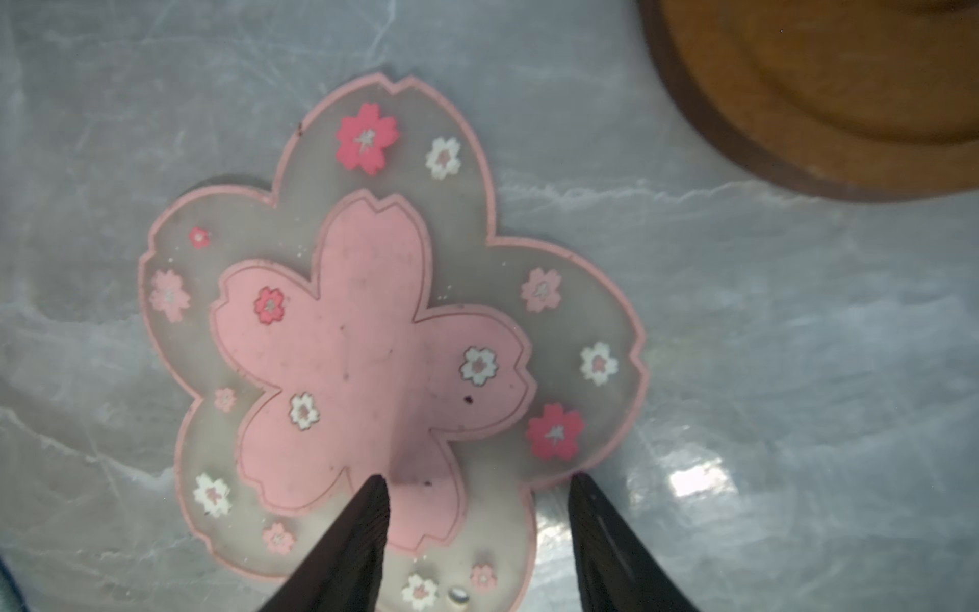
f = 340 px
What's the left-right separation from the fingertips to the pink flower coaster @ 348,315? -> Estimate: 3.6 cm to the left.
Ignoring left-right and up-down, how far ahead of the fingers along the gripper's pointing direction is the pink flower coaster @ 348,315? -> Around 2.6 cm to go.
